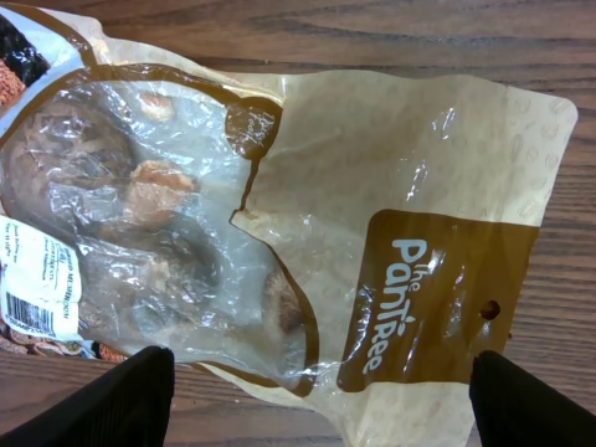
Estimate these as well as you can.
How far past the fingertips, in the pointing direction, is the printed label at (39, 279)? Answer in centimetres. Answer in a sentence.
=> The approach-axis offset between the TCP and the printed label at (39, 279) is 5.9 centimetres.
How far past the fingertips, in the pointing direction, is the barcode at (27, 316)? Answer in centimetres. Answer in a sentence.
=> The approach-axis offset between the TCP and the barcode at (27, 316) is 5.8 centimetres.
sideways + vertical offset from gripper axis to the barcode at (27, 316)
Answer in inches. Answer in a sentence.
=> Aligning the claw with the barcode at (27, 316) in the gripper's frame takes 4.7 inches to the left and 1.2 inches down.
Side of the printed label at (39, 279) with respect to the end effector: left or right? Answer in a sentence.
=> With the gripper as reference, the printed label at (39, 279) sits to the left.
